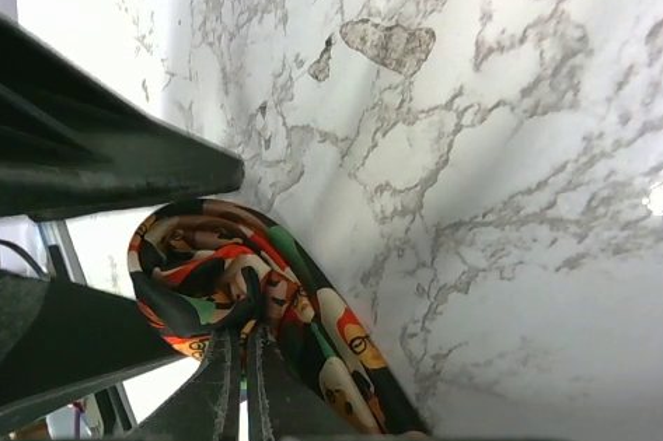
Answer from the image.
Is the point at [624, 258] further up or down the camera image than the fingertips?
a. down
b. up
b.
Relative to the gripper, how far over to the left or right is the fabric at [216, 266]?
0.8 cm left
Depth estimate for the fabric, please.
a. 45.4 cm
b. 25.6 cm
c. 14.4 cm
c.
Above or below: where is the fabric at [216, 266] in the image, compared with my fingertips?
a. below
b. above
b.
